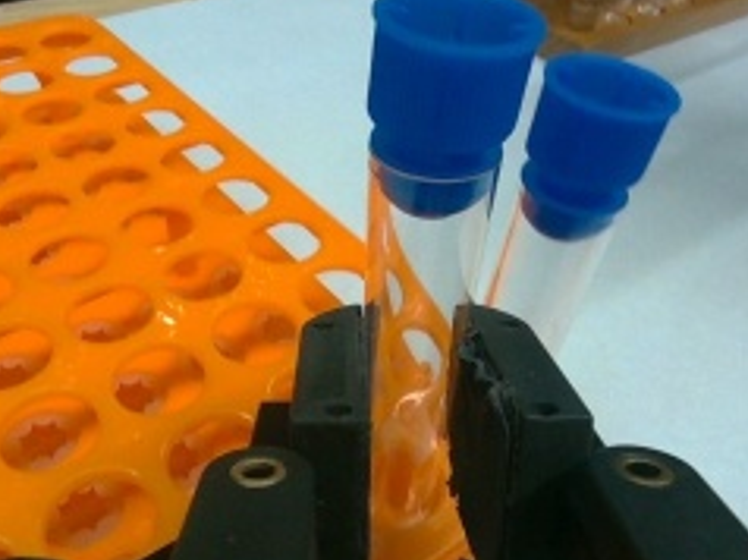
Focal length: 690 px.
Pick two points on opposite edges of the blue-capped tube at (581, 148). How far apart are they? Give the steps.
Physical span: about 3.4 cm
Edge pixels: (504, 308), (624, 62)
Span in pixels = sqrt((624 - 504)^2 + (308 - 62)^2) = 274 px
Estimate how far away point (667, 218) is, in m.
0.267
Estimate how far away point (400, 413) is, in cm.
8.6
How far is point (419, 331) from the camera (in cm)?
7.7
